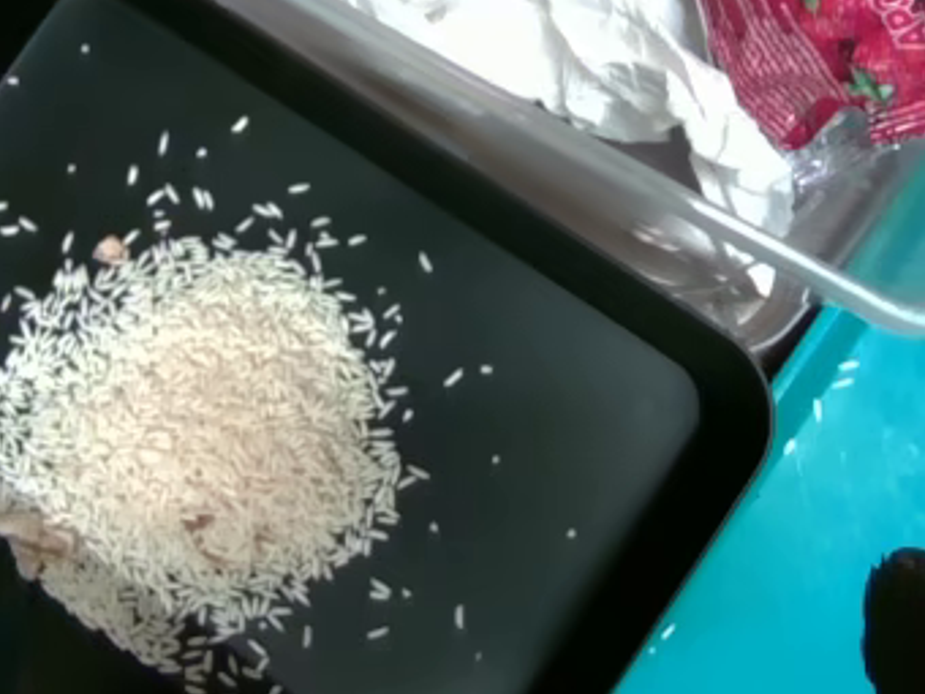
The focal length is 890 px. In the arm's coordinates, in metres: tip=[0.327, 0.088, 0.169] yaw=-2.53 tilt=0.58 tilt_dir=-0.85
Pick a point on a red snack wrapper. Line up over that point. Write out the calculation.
Red snack wrapper: pixel (847, 28)
Where the gripper would land: (484, 455)
Offset right in the picture ≈ 0.088 m
Offset up in the picture ≈ 0.106 m
Picture right, in the arm's axes = (cos(yaw), sin(yaw)) = (cos(-2.53), sin(-2.53)) = (-0.819, -0.574)
Picture up, in the arm's axes = (-sin(yaw), cos(yaw)) = (0.574, -0.819)
Move = offset right * picture right + offset up * picture up = 0.088 * (-0.819, -0.574) + 0.106 * (0.574, -0.819) = (-0.011, -0.137) m
Target = tip + move = (0.327, 0.088) + (-0.011, -0.137) = (0.316, -0.049) m
Length of the move = sqrt((-0.011)^2 + (-0.137)^2) = 0.137 m
Lined up before the move (within 0.02 m)? 0.137 >= 0.02, so no
